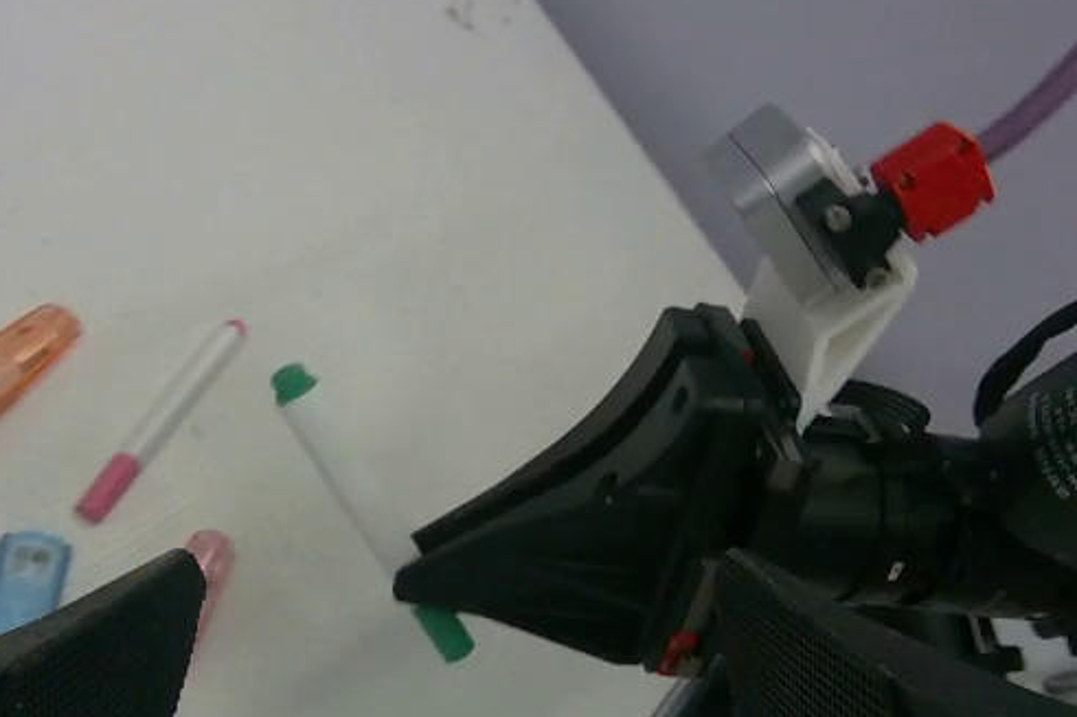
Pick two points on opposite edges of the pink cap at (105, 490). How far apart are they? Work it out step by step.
Actual size ≈ 3.3 cm
Edge pixels: (84, 518), (132, 456)
Size in the image = √((132 − 84)² + (518 − 456)²) = 78 px
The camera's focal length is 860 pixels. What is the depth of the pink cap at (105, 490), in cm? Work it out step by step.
Depth = focal length × actual size ÷ size in the image = 860 × 3.3 ÷ 78 = 36.4 cm
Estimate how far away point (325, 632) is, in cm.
39.9
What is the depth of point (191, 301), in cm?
42.3
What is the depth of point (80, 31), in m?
0.443
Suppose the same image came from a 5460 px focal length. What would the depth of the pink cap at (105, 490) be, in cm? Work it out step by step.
Depth = focal length × actual size ÷ size in the image = 5460 × 3.3 ÷ 78 = 231.0 cm
